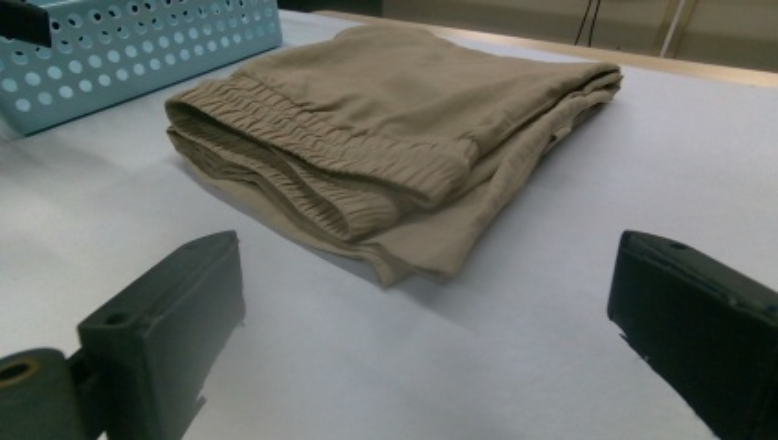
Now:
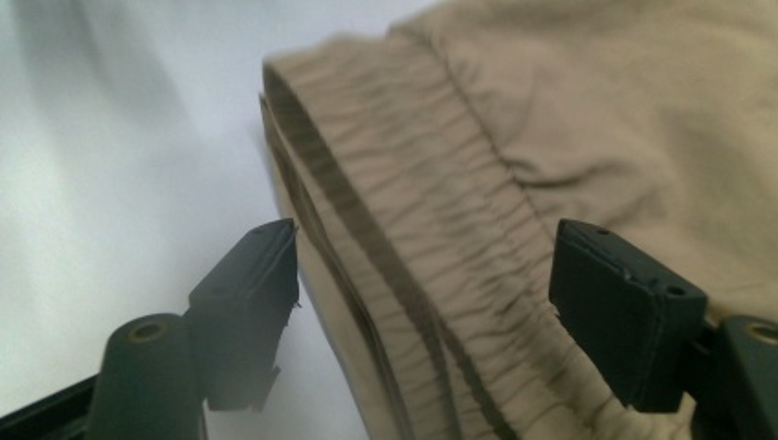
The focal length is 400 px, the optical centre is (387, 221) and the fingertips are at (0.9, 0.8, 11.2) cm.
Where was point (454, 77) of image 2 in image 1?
[263, 83]
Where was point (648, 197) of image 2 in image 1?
[375, 104]
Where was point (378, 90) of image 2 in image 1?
[226, 91]
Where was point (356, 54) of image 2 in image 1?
[211, 82]
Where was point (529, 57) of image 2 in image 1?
[302, 74]
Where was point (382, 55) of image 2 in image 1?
[224, 81]
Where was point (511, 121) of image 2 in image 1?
[296, 91]
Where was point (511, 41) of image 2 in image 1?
[291, 71]
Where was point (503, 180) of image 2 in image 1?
[299, 110]
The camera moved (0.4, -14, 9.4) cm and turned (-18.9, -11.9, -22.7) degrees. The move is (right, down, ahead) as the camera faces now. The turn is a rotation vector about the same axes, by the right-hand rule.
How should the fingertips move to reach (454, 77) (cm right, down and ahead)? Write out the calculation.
In image 1: (263, 83)
Lens distortion: small
With the camera's turn undone = (263, 83) rotated by (18.9, 11.9, 22.7) degrees = (434, -110)
Parallax in y = -110 - 77 = -187 px
Pixels from centre = -110 - 221 = -331 px
Depth = (focal length * move down - pixels from centre * move ahead) / parallax = (400 * (-14) - (-331) * 9.4) / (-187) = (-5600 - (-3111.4)) / (-187) = -2488.6 / (-187) = 13.3 cm
Right of the camera = (x - centre x) * depth / focal length = (454 - 387) * 13.3 / 400 = 2.2 cm
Down from the camera = (y - centre y) * depth / focal length = (77 - 221) * 13.3 / 400 = -4.8 cm
From the fingertips = (right, down, depth) - fingertips = (2.2, -4.8, 13.3) - (0.9, 0.8, 11.2) = (1.3, -5.6, 2.1) cm
Would the fingertips close on that exact spot? no
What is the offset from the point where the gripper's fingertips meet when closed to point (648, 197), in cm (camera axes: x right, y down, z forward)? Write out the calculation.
In image 1: (375, 104)
Lens distortion: small
With the camera's turn undone = (375, 104) rotated by (18.9, 11.9, 22.7) degrees = (549, -40)
Parallax in y = -40 - 197 = -237 px
Pixels from centre = -40 - 221 = -261 px
Depth = (focal length * move down - pixels from centre * move ahead) / parallax = (400 * (-14) - (-261) * 9.4) / (-237) = (-5600 - (-2453.4)) / (-237) = -3146.6 / (-237) = 13.3 cm
Right of the camera = (x - centre x) * depth / focal length = (648 - 387) * 13.3 / 400 = 8.7 cm
Down from the camera = (y - centre y) * depth / focal length = (197 - 221) * 13.3 / 400 = -0.8 cm
From the fingertips = (right, down, depth) - fingertips = (8.7, -0.8, 13.3) - (0.9, 0.8, 11.2) = (7.8, -1.6, 2.1) cm
Would the fingertips close on that exact spot? no
